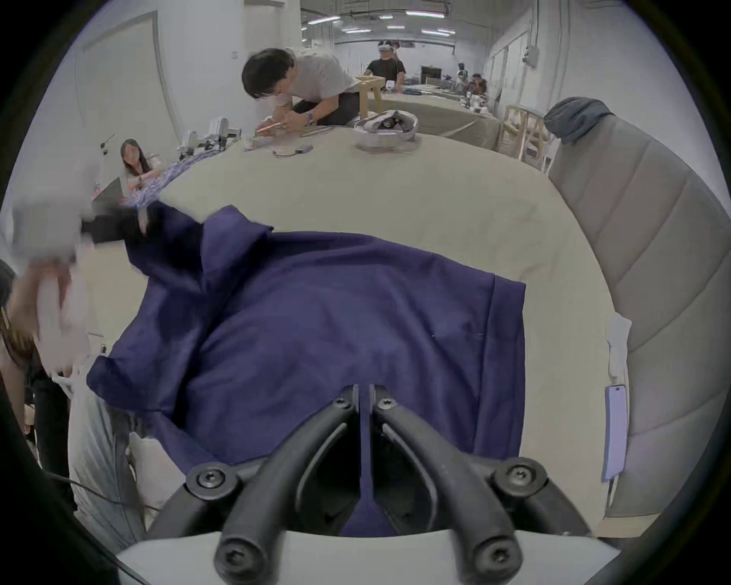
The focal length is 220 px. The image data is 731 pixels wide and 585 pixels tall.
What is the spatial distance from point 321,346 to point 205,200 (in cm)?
55.7

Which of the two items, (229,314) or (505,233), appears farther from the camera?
(505,233)

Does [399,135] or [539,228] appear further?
[399,135]

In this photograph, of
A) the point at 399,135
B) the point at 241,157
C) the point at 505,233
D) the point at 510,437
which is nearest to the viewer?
the point at 510,437

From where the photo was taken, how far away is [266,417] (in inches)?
7.01

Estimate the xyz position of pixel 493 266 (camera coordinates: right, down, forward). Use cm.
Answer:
(20.6, -4.4, 30.7)

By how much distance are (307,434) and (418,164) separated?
626 millimetres

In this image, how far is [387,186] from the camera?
0.43 metres

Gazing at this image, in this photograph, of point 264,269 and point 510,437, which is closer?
point 510,437

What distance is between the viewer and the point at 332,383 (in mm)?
204

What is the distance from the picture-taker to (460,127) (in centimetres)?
133.5

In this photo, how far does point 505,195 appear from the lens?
1.448 ft

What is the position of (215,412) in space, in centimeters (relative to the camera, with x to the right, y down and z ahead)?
(-16.1, 12.7, 17.3)

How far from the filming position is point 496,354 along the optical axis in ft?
0.74

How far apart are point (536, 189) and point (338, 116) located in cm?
96.3

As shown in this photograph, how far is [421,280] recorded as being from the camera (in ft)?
0.93

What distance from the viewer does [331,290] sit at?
0.901 ft

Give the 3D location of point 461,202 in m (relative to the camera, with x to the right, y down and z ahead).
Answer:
(0.203, -0.192, 0.407)

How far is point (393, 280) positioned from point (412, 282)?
0.03 meters

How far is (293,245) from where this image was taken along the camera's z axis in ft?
1.02

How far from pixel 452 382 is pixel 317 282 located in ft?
0.67

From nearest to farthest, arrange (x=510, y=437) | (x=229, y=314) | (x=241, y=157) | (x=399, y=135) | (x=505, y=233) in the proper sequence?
(x=510, y=437)
(x=229, y=314)
(x=505, y=233)
(x=399, y=135)
(x=241, y=157)

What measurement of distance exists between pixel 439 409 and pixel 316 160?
0.65 metres
